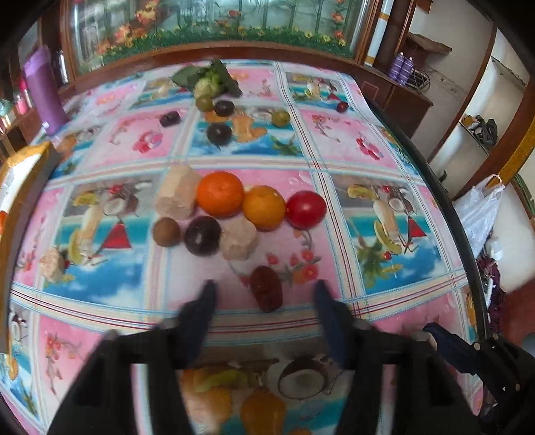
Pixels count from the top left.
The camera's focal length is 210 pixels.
Question: To help a person at the camera spot the red tomato seen at (306, 209), should I tell them it's right or left of the dark plum? Answer in JSON.
Answer: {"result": "right"}

Question: If a caption for this image read 'the brown round fruit seen at (166, 232) is on the right, the dark red date is on the left', would the caption contain an error? Answer in JSON.
Answer: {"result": "yes"}

Question: Going by the picture, should the brown round fruit seen at (166, 232) be shifted left or right to make it more off-centre? Answer in JSON.
Answer: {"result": "left"}

Question: Using the usual image convention with the origin at the top-left corner, which has a smaller row index: the dark red date or the red tomato seen at (306, 209)? Answer in JSON.
Answer: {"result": "the red tomato"}

